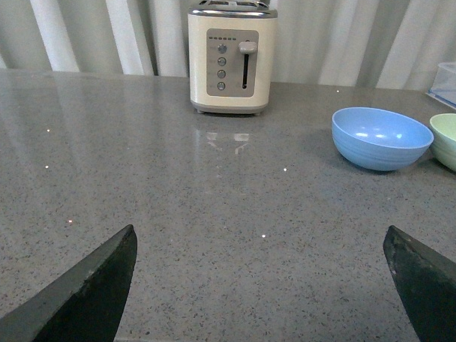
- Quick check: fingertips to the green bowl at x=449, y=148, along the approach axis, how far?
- ~11.5 in.
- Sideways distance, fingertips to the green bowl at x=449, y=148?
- Right 11.6 in.
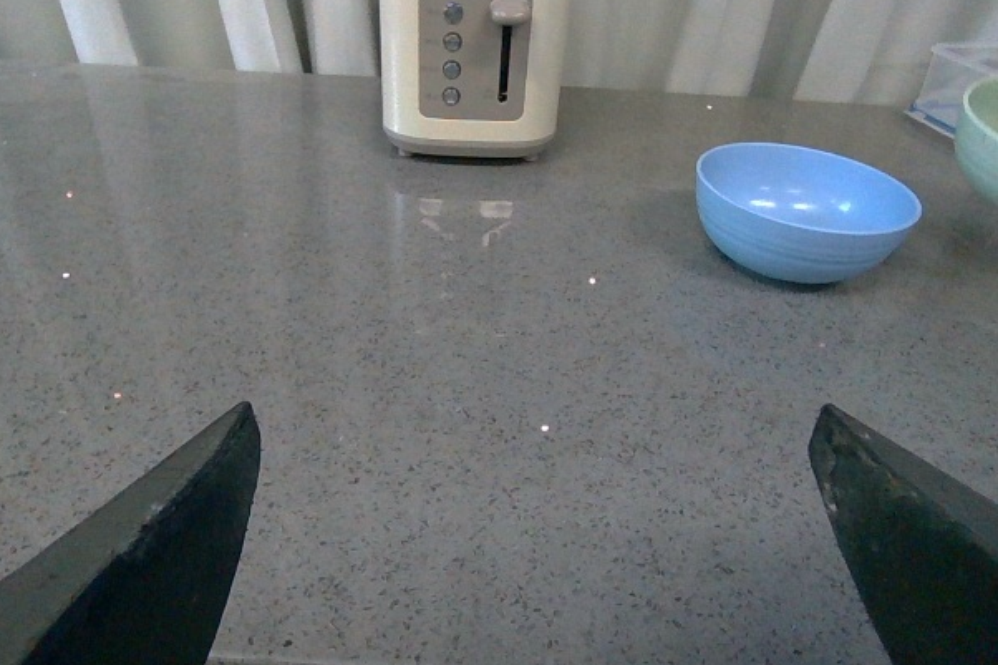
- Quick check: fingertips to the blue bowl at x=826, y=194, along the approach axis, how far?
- ~14.0 in.
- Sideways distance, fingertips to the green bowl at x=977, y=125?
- Right 11.7 in.
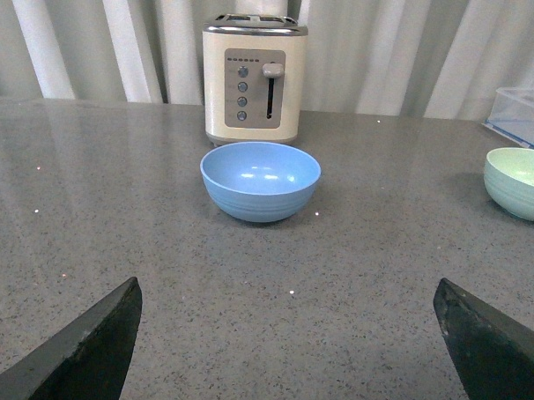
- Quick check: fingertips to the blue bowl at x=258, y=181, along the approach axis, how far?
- ~13.4 in.
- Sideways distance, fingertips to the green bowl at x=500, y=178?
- Right 11.4 in.
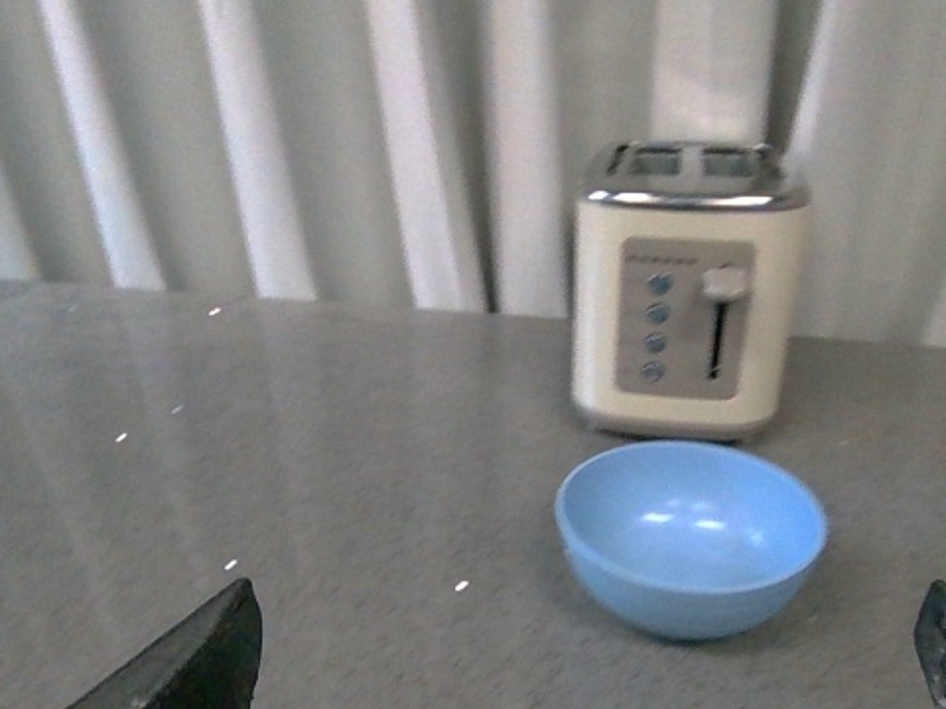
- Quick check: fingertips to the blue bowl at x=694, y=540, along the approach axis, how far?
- ~11.5 in.
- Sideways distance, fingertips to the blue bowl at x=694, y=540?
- Right 4.0 in.
